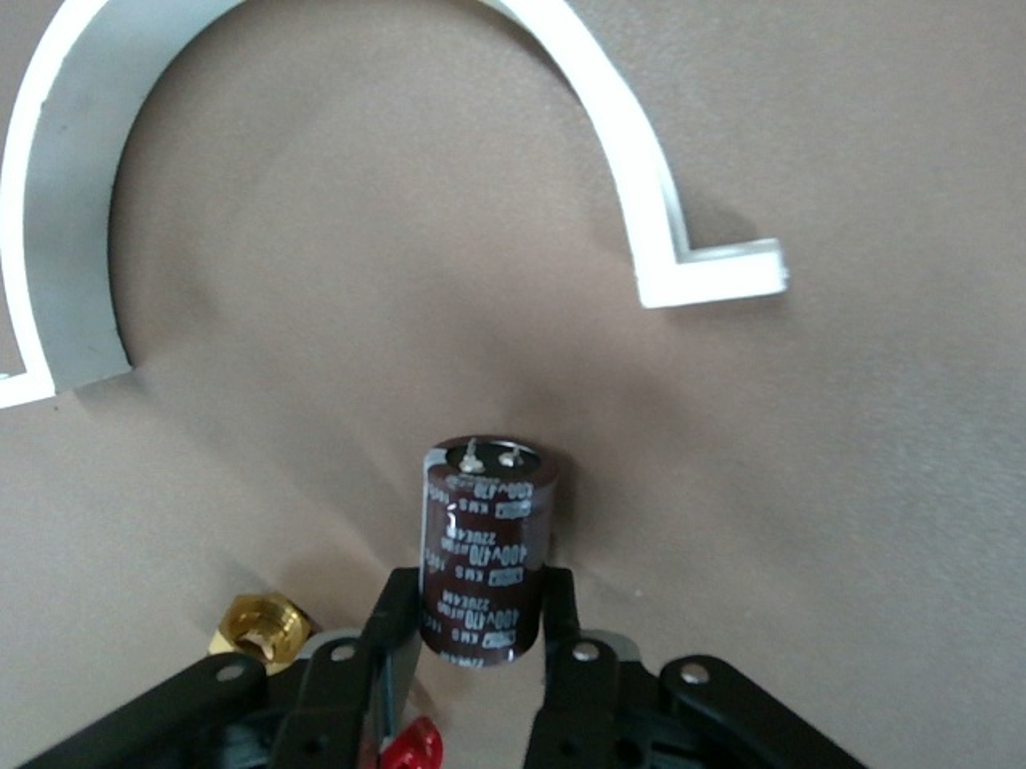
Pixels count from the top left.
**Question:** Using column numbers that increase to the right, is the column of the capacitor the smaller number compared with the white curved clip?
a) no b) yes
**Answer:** a)

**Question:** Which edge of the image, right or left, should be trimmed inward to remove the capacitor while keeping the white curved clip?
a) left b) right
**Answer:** b)

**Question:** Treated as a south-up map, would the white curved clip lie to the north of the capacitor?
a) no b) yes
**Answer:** a)

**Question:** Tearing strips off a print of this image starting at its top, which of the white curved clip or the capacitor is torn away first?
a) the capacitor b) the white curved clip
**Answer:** b)

